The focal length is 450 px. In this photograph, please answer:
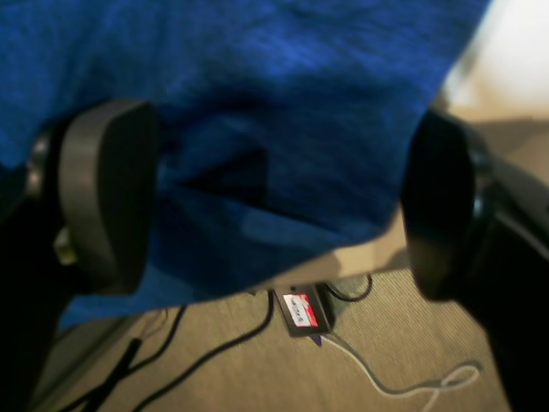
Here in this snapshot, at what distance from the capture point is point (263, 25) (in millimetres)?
89

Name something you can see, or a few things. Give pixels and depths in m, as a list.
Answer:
- t-shirt (206, 27): 0.095 m

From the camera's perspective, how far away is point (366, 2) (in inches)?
3.26

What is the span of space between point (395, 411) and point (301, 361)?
232 mm

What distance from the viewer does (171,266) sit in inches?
4.65

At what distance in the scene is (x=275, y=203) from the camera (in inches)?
4.04

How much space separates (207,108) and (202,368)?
1169 millimetres

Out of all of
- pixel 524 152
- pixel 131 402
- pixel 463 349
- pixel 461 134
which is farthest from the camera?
pixel 131 402

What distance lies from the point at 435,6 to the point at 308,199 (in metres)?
0.05

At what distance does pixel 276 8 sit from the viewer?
0.292 feet

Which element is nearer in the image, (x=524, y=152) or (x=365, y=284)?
(x=524, y=152)

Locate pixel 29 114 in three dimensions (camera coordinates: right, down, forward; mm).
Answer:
(-66, -25, 118)

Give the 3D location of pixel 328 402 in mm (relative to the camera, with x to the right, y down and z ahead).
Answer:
(126, 458, 1084)

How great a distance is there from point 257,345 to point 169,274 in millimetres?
1017

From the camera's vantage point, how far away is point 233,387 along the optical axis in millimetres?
1167

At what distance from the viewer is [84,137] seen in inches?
3.03

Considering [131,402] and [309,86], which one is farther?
[131,402]

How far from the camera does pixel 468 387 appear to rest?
956 millimetres
